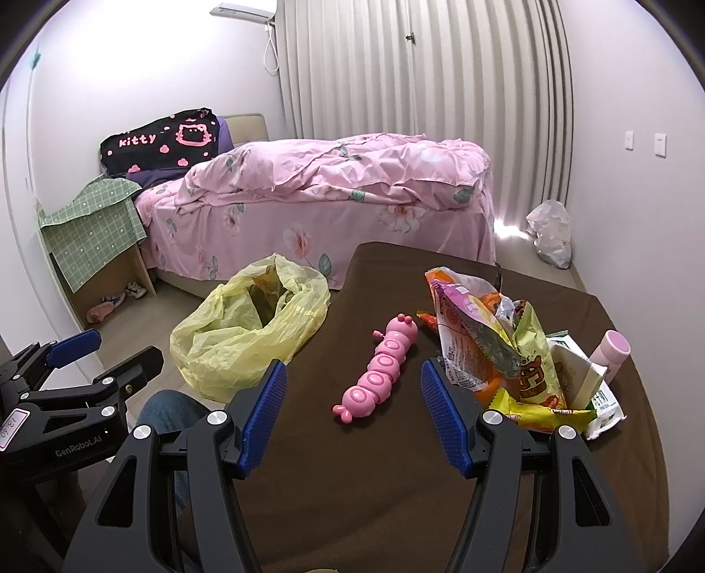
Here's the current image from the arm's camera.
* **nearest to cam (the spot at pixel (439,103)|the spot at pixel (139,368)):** the spot at pixel (139,368)
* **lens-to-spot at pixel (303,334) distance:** 0.313 meters
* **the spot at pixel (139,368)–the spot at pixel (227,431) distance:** 0.089 meters
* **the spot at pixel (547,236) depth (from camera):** 1.428 meters
